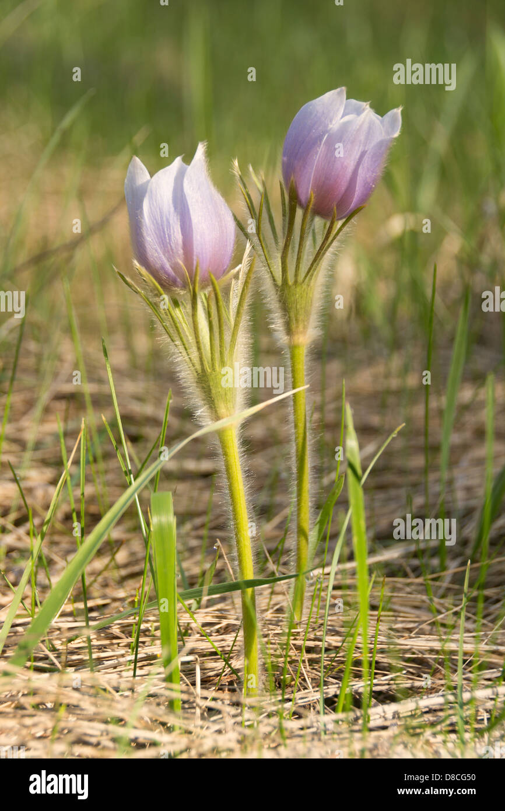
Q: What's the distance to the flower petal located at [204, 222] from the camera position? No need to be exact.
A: approx. 303 mm
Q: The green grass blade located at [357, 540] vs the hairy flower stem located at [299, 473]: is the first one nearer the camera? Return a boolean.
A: true
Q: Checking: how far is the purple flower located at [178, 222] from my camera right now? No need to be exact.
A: approx. 302 mm
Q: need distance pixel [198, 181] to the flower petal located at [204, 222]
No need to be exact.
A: approx. 12 mm
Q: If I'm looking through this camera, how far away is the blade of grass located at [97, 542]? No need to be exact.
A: approx. 291 mm
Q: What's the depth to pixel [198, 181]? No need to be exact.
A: approx. 304 mm
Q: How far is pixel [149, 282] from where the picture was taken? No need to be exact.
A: approx. 309 mm
